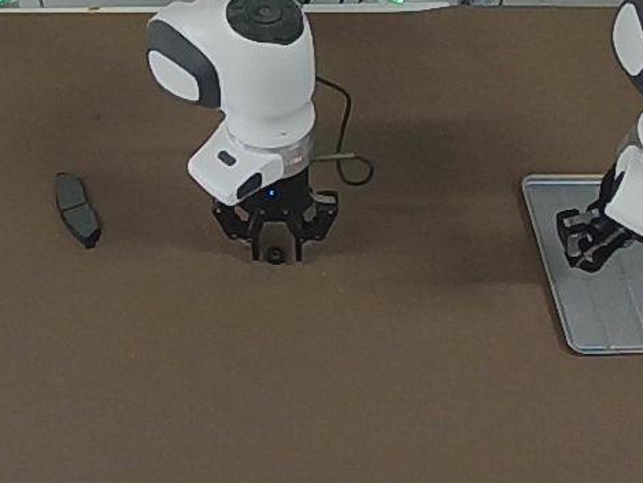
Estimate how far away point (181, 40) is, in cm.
78.4
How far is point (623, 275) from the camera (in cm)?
99.1
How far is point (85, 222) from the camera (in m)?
1.02
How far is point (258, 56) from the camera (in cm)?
73.0
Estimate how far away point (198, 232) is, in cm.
101.8
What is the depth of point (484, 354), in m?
0.94
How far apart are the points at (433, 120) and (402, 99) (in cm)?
5.2
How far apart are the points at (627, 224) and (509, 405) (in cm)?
26.1
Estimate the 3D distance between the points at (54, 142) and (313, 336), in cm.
42.0
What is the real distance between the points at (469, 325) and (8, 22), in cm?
75.2
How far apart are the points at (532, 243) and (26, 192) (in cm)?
61.9
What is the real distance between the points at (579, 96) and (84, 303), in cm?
72.1
